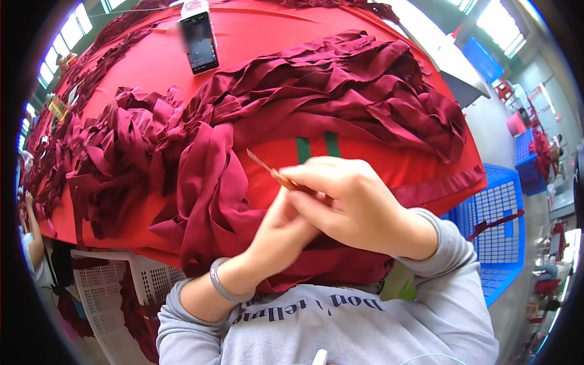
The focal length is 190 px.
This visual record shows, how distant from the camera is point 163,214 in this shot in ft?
0.78

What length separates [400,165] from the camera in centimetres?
31.5

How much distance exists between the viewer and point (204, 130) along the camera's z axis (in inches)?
8.85

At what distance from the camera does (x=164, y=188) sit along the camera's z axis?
9.53 inches

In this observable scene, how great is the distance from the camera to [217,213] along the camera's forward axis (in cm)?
22.5

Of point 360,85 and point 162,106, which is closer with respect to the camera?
point 162,106

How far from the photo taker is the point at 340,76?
310 mm

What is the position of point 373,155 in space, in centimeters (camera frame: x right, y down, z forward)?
(12.4, -5.5, 31.3)

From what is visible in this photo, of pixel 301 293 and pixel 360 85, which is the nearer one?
pixel 301 293

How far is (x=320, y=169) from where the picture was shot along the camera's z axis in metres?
0.15

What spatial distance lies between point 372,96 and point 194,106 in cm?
36.4

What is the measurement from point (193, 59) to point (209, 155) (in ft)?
0.98

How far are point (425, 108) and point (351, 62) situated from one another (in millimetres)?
204

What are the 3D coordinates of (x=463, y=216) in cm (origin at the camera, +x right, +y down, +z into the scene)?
(130.6, 24.1, 109.5)

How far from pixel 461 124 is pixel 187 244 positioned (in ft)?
1.98

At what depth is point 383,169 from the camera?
31.3cm

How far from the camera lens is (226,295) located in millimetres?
190

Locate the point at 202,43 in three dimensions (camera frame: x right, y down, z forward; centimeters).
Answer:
(-23.2, -32.7, 28.4)

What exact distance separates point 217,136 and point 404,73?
0.49m

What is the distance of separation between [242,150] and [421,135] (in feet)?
1.17
